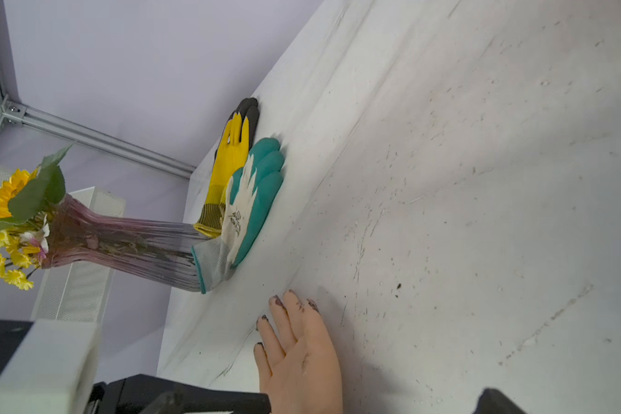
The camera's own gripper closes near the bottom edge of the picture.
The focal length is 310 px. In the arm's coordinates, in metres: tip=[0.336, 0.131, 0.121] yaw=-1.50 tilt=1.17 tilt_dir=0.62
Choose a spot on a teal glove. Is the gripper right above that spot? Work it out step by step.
Teal glove: pixel (255, 182)
Where the gripper would land: (495, 402)
Error right in the picture ≈ -0.235 m
Error up in the picture ≈ 0.229 m
Picture right, in the arm's axes = (cos(yaw), sin(yaw)) = (cos(-1.50), sin(-1.50)) = (0.071, -0.997)
Picture up, in the arm's axes = (-sin(yaw), cos(yaw)) = (0.997, 0.071)
Move = error right × picture right + error up × picture up = -0.235 × (0.071, -0.997) + 0.229 × (0.997, 0.071) = (0.212, 0.251) m
Goal = tip + move = (0.336, 0.131) + (0.212, 0.251) = (0.548, 0.382) m
Distance to move = √(0.212² + 0.251²) = 0.329 m
Lined up (within 0.02 m)? 0.329 ≥ 0.02, so no
